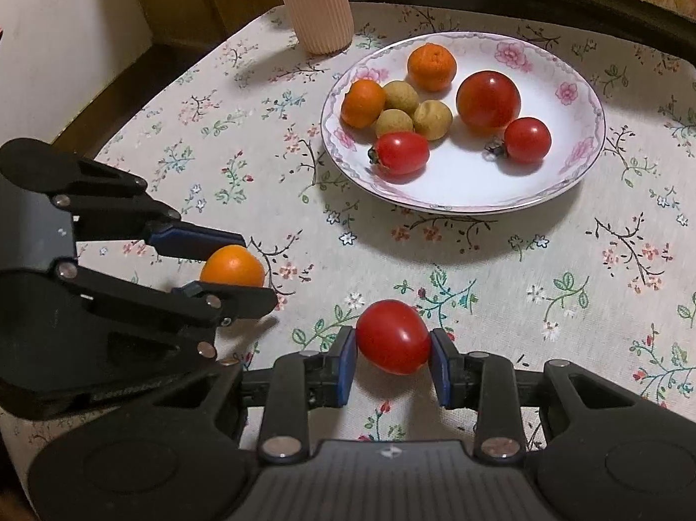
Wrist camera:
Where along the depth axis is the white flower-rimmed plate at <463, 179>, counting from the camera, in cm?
I'd say 21.8 centimetres.

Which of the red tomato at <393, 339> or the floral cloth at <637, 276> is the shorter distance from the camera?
The closer one is the red tomato.

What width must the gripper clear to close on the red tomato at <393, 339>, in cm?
3.0 centimetres or so.

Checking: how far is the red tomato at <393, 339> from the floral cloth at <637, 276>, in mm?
Best guess: 145 millimetres.

